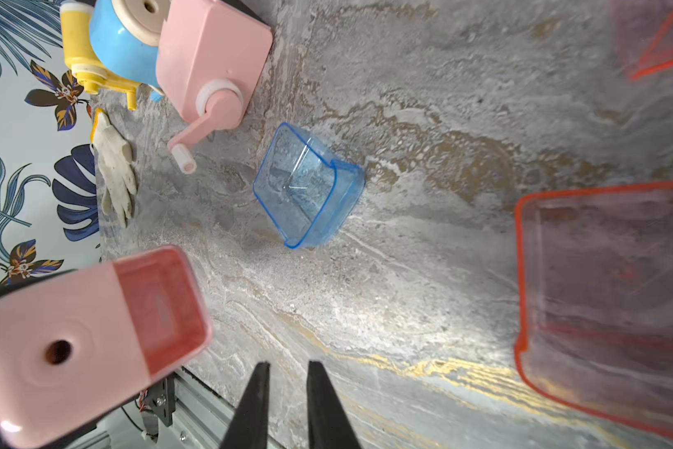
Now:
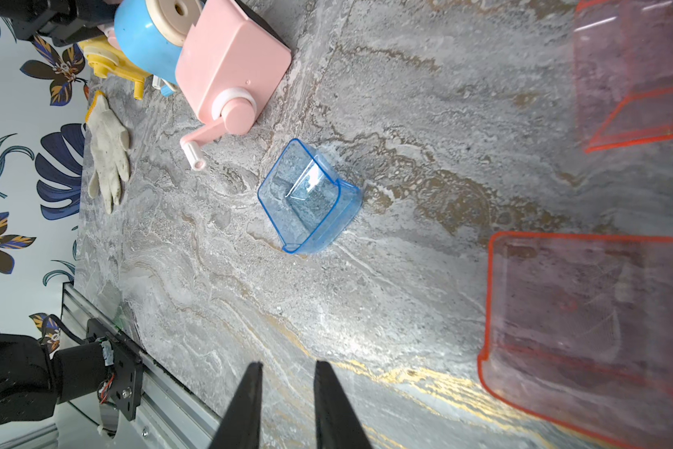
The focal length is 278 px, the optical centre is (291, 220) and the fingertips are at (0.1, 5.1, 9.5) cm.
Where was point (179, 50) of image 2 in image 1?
[155, 50]
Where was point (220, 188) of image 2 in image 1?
[221, 188]
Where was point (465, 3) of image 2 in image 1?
out of view
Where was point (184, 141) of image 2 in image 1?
[171, 144]
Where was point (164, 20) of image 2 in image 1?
[135, 21]
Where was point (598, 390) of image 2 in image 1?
out of view
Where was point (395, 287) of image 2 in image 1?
[411, 272]
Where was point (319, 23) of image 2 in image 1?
out of view
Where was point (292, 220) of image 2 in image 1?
[294, 211]
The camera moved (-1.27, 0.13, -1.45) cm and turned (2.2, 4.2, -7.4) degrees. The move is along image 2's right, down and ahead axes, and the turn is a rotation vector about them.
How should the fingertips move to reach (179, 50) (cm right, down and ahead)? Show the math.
Same point in image 1: (155, 50)
Lens distortion: small
Corrected for the turn = (155, 50) rotated by (-2.2, -4.2, 7.4) degrees = (156, 41)
Shift in x = 156 - 179 = -23 px
Pixels from centre = 156 - 291 = -135 px
Depth = (focal length · move right - pixels from centre · move ahead) / shift = (278 · (-1.27) - (-135) · (-1.45)) / (-23) = (-353.06 - 195.75) / (-23) = -548.81 / (-23) = 23.9 cm
Right of the camera ≈ -9.6 cm
Down from the camera ≈ -13.6 cm
From the fingertips = (right, down, depth) - fingertips = (-9.6, -13.6, 23.9) - (0.1, 5.1, 9.5) = (-9.7, -18.7, 14.4) cm
Between the fingers? no
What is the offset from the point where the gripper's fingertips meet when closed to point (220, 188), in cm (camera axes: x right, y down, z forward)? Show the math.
Same point in image 1: (221, 188)
Lens distortion: small
Corrected for the turn = (221, 188) rotated by (-2.2, -4.2, 7.4) degrees = (203, 188)
Shift in x = 203 - 220 = -17 px
Pixels from centre = 203 - 291 = -88 px
Depth = (focal length · move right - pixels from centre · move ahead) / shift = (278 · (-1.27) - (-88) · (-1.45)) / (-17) = (-353.06 - 127.6) / (-17) = -480.66 / (-17) = 28.3 cm
Right of the camera ≈ -7.1 cm
Down from the camera ≈ -3.0 cm
From the fingertips = (right, down, depth) - fingertips = (-7.1, -3.0, 28.3) - (0.1, 5.1, 9.5) = (-7.2, -8.1, 18.8) cm
Between the fingers? no
